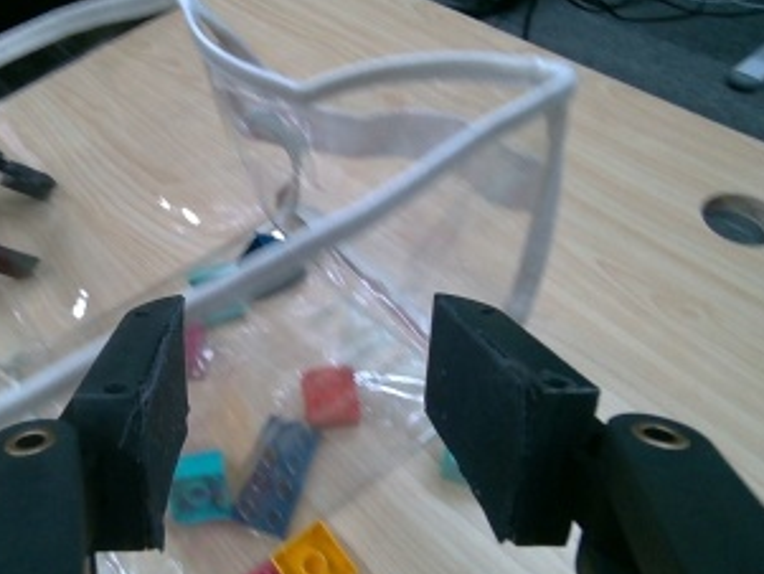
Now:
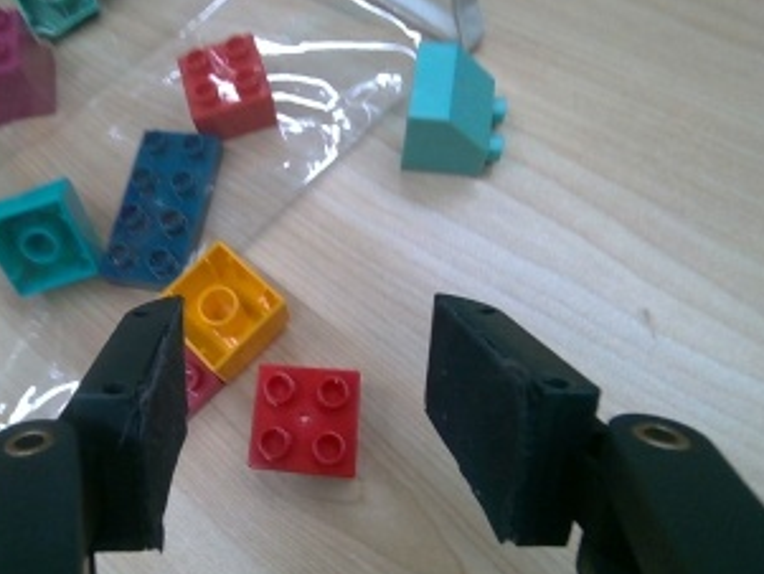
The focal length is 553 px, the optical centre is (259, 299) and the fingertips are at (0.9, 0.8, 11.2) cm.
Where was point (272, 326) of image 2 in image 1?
out of view
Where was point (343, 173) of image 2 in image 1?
[400, 472]
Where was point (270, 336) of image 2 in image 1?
out of view
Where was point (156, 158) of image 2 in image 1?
[278, 440]
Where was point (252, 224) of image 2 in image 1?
[335, 498]
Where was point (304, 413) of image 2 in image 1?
out of view
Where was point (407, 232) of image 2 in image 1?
[441, 526]
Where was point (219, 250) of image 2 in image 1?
[318, 525]
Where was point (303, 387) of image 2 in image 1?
out of view
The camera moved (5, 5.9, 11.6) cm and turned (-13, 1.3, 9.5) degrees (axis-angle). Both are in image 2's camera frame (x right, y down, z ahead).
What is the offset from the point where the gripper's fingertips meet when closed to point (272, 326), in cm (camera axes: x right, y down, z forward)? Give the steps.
Match in image 1: out of view, so can't triangulate
Estimated depth ≈ 18.2 cm
Right of the camera = (x − centre x) × depth / focal length = (272 − 259) × 18.2 / 553 = 0.4 cm
Down from the camera = (y − centre y) × depth / focal length = (326 − 299) × 18.2 / 553 = 0.9 cm
Offset = (right, down, depth) − fingertips = (0.4, 0.9, 18.2) − (0.9, 0.8, 11.2) = (-0.5, 0.1, 7.0) cm
Between the fingers? no
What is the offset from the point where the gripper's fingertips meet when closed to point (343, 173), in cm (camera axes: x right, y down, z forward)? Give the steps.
Match in image 1: (400, 472)
Lens distortion: small
With the camera's turn undone = (400, 472) rotated by (13, -1.3, -9.5) degrees = (397, 318)
Parallax in y = 318 − 173 = 145 px
Pixels from centre = 318 − 299 = 19 px
Depth = (focal length × move down − pixels from centre × move ahead) / parallax = (553 × 5.9 − 19 × 11.6) / 145 = (3262.7 − 220.4) / 145 = 3042.3 / 145 = 21.0 cm
Right of the camera = (x − centre x) × depth / focal length = (343 − 259) × 21.0 / 553 = 3.2 cm
Down from the camera = (y − centre y) × depth / focal length = (173 − 299) × 21.0 / 553 = -4.8 cm
Offset = (right, down, depth) − fingertips = (3.2, -4.8, 21.0) − (0.9, 0.8, 11.2) = (2.3, -5.6, 9.8) cm
Between the fingers? no
